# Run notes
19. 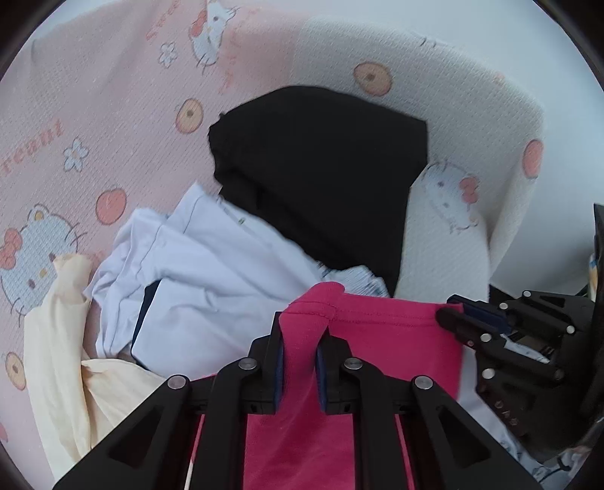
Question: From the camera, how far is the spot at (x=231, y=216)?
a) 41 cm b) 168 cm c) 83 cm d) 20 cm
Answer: d) 20 cm

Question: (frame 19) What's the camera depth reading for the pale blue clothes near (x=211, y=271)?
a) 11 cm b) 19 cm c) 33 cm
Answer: b) 19 cm

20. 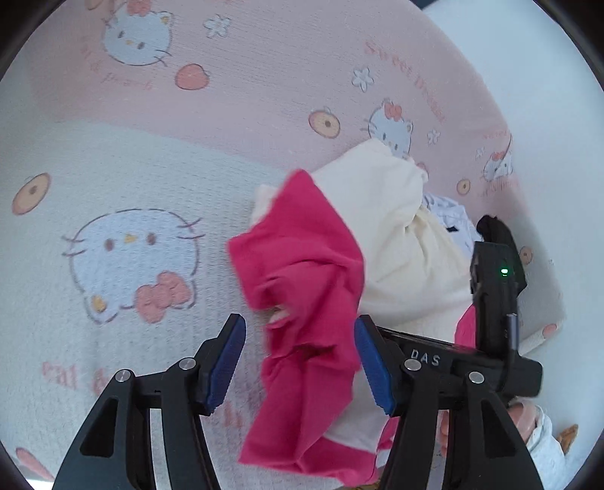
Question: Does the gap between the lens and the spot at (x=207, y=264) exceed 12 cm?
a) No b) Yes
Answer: b) Yes

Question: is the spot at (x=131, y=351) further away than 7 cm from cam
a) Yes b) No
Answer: a) Yes

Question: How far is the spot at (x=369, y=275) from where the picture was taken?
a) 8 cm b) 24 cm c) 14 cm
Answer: b) 24 cm

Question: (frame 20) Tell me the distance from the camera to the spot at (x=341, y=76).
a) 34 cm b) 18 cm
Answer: a) 34 cm

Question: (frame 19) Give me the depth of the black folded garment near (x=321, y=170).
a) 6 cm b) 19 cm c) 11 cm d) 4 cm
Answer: b) 19 cm

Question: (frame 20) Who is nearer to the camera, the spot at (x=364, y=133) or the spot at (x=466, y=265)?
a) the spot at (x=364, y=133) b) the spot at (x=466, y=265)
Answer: b) the spot at (x=466, y=265)

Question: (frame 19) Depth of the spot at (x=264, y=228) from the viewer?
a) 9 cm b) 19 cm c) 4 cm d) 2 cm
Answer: b) 19 cm

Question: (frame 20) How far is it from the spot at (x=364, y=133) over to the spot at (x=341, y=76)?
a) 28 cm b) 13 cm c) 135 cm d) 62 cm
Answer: b) 13 cm

